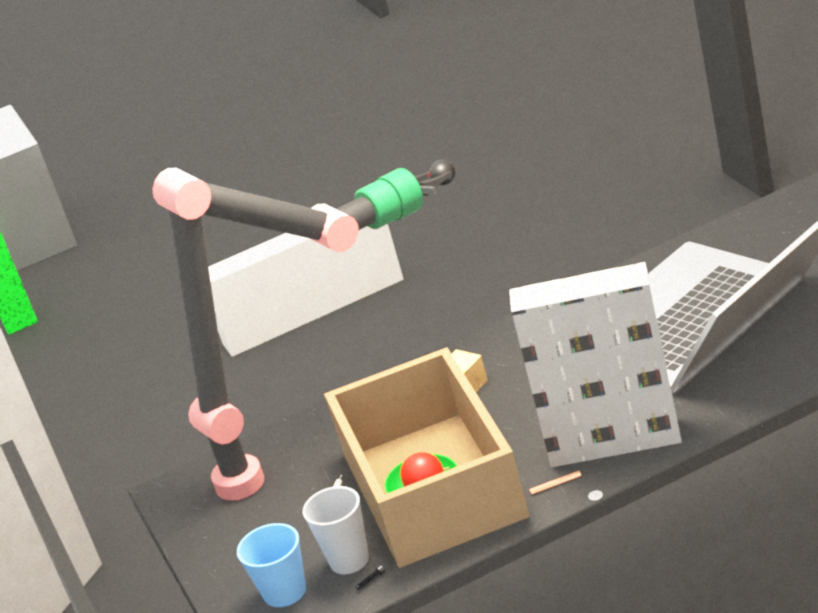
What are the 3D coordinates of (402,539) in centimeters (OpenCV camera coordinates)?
(-0.9, 32.5, 264.1)

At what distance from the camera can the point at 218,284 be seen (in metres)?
4.30

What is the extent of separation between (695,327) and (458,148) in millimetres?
2110

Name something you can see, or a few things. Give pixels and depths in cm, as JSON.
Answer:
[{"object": "bolt", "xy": [371, 577], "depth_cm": 264.8}]

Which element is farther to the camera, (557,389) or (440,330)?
(440,330)

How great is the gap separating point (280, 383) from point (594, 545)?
0.99 m

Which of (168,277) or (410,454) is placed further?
(168,277)

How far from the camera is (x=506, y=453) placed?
262.4cm

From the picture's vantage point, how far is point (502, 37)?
5.49m

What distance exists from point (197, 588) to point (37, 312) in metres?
2.20

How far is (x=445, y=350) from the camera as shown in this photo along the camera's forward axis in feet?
9.42

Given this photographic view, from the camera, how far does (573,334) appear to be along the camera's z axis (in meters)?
2.64

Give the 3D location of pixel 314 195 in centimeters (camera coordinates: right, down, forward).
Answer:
(-24.8, -29.2, 496.6)

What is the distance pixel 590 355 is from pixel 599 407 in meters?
0.09

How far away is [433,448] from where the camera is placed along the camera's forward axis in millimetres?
2870

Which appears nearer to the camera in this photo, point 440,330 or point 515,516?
point 515,516

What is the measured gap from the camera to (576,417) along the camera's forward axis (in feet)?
8.92

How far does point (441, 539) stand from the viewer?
2661 mm
